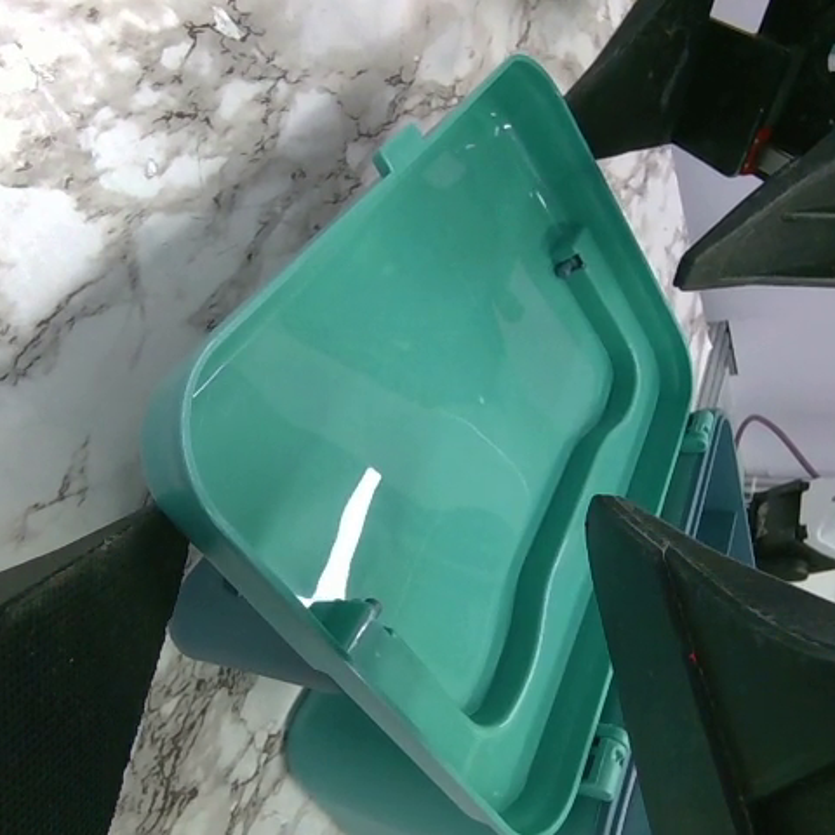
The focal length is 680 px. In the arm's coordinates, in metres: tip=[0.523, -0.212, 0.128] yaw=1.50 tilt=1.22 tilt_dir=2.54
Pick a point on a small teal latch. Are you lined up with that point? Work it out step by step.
Small teal latch: pixel (609, 757)
Where the gripper would land, going straight down: (295, 508)
Offset right in the image ≈ 0.077 m
Offset up in the image ≈ -0.074 m
Image right, in the arm's axes = (cos(yaw), sin(yaw)) = (cos(1.50), sin(1.50)) = (0.071, 0.997)
Image up, in the arm's axes = (-sin(yaw), cos(yaw)) = (-0.997, 0.071)
Move = offset right * image right + offset up * image up = 0.077 * (0.071, 0.997) + (-0.074) * (-0.997, 0.071) = (0.079, 0.072) m
Target = tip + move = (0.523, -0.212) + (0.079, 0.072) = (0.602, -0.140) m
Distance to move = sqrt(0.079^2 + 0.072^2) = 0.107 m
Lined up (within 0.02 m)? 0.107 >= 0.02, so no
